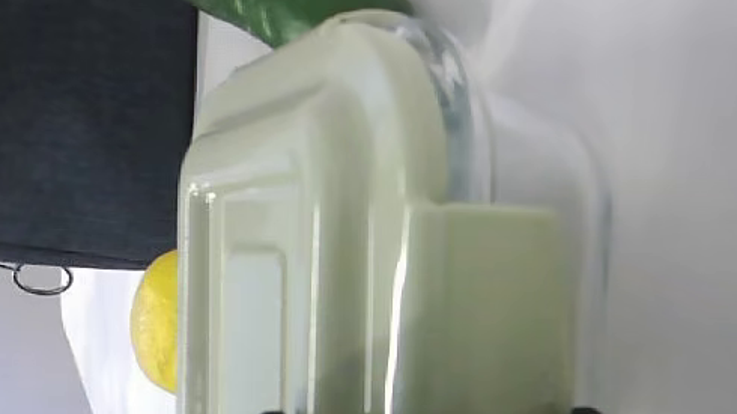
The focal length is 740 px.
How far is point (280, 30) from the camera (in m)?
0.202
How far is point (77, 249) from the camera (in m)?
0.380
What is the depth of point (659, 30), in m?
0.139
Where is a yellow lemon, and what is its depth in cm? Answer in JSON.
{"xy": [154, 303], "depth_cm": 29.4}
